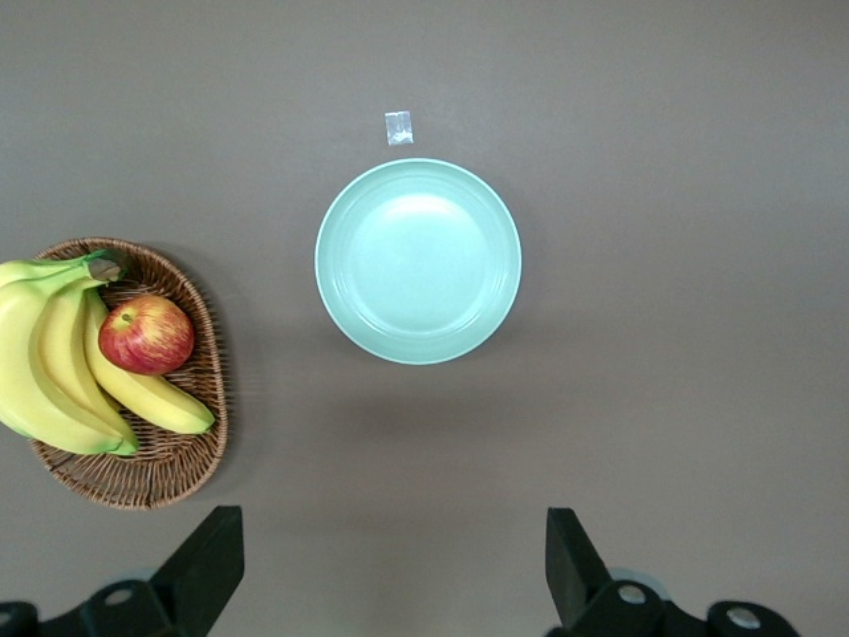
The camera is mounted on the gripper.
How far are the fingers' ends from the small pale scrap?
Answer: approximately 414 mm
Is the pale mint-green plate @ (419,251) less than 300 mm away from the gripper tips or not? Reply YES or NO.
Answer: NO
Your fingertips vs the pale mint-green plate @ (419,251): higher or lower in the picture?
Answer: lower
